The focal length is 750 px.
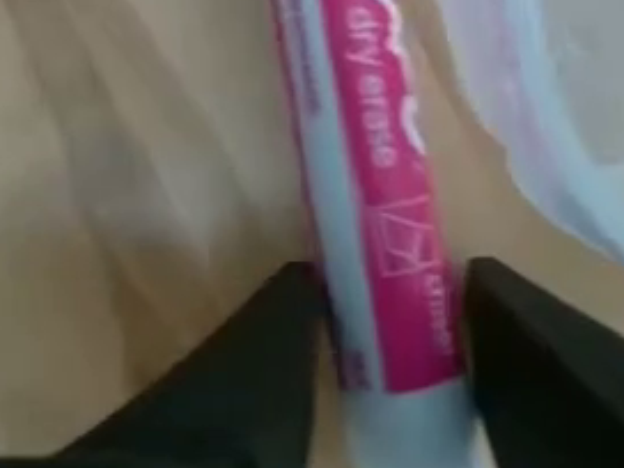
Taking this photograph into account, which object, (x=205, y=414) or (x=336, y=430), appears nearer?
(x=205, y=414)

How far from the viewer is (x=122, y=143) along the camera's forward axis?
0.107 metres

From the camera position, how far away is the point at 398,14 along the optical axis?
91mm

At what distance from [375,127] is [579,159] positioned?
0.030 meters

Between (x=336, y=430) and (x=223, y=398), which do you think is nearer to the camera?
(x=223, y=398)

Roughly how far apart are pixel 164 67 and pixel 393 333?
1.94 inches

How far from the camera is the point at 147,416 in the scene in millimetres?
65

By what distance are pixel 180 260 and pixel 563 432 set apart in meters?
0.057

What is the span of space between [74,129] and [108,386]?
0.037 metres

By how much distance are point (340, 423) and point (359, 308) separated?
0.081 ft

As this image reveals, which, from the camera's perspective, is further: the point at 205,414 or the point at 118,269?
the point at 118,269

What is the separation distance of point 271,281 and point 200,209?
1.6 cm

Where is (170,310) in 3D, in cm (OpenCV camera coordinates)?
(-2.0, 1.1, 10.9)

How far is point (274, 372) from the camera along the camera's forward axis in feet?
0.239

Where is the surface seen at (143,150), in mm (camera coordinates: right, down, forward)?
(-24, -12, 107)

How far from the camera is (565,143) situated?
0.321ft

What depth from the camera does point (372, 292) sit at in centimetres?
9.0

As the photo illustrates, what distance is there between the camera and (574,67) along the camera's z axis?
0.099 meters

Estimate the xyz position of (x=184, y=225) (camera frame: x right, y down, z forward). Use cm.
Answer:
(-1.8, -0.1, 10.8)

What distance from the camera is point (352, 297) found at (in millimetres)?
92

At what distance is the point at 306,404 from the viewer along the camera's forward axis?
8.5 cm
